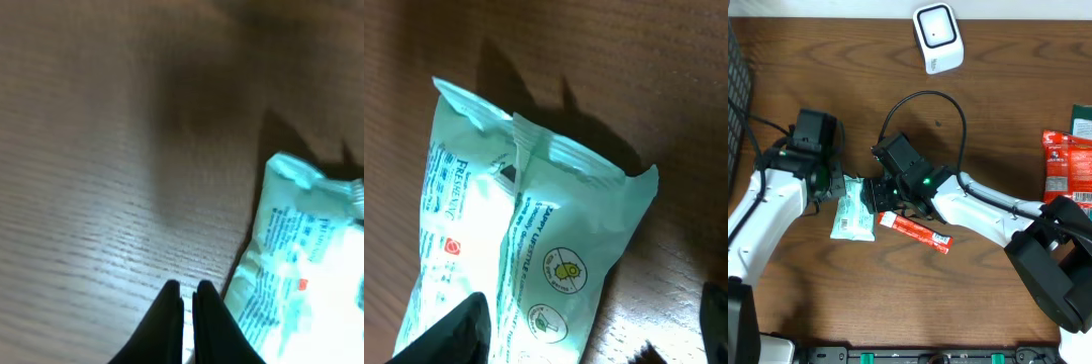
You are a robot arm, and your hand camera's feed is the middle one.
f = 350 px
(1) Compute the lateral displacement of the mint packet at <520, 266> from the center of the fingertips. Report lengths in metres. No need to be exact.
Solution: 0.02 left
